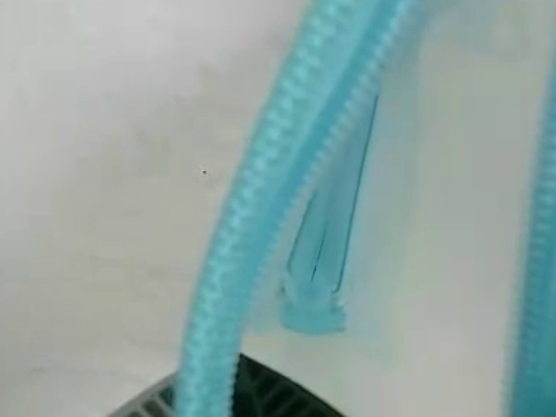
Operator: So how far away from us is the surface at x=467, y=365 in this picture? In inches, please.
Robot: Approximately 10.4 inches
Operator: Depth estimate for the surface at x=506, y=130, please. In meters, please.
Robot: Approximately 0.253 meters
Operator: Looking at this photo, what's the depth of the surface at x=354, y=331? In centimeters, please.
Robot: Approximately 27.0 centimeters
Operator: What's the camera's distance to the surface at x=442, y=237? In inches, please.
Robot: Approximately 10.3 inches
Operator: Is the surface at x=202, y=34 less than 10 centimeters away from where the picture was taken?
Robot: No
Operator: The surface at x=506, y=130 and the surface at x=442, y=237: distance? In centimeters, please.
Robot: Approximately 4.7 centimeters
